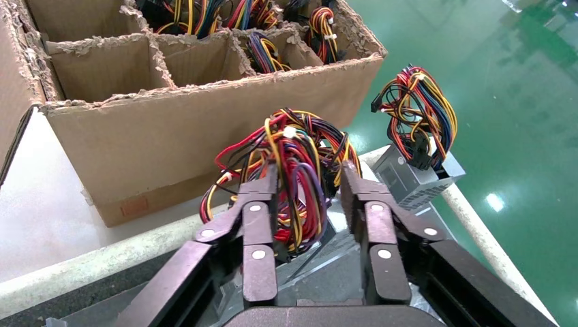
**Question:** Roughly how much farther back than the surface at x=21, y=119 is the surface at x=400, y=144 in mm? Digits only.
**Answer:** 141

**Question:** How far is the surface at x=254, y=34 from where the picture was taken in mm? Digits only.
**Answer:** 363

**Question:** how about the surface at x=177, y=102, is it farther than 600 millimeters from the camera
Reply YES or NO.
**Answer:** NO

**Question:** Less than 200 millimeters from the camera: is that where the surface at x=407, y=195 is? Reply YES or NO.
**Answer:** NO

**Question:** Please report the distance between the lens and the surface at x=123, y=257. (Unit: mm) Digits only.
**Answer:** 281

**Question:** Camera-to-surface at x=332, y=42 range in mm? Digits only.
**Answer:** 357

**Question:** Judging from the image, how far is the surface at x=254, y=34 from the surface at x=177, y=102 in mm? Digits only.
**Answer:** 151

